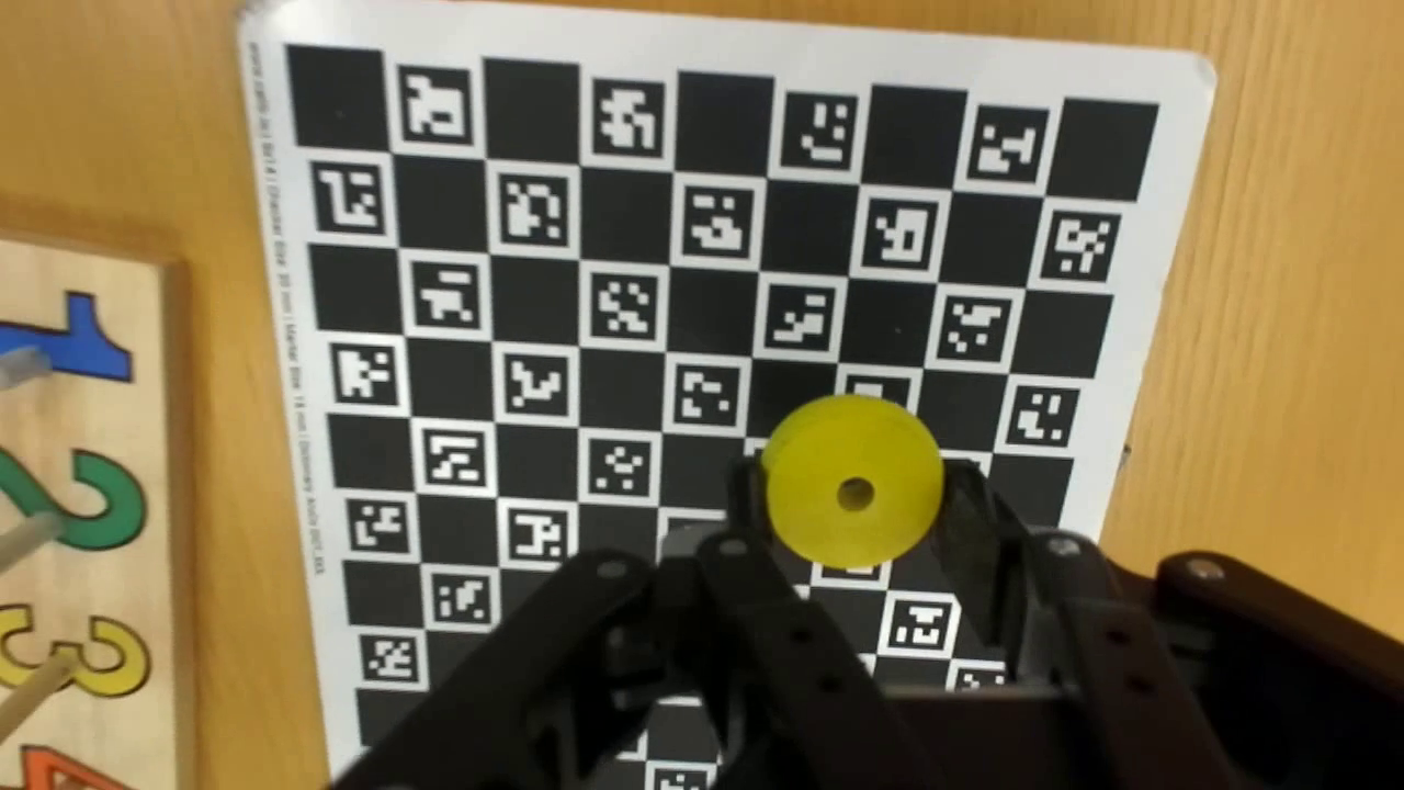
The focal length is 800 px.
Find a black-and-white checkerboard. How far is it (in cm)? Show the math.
Pixel: (528, 295)
Endpoints: (288, 387), (1163, 277)
Apparent size = √((1163 − 288)² + (387 − 277)²) = 882 px
Physical size ≈ 20.1 cm
Distance from the camera = focal length × physical size / apparent size = 800 × 20.1 / 882 = 18.2 cm
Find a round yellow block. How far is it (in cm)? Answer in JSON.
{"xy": [852, 438], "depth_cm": 15.6}
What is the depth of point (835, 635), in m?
0.10
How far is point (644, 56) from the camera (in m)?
0.16
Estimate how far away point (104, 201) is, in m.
0.18
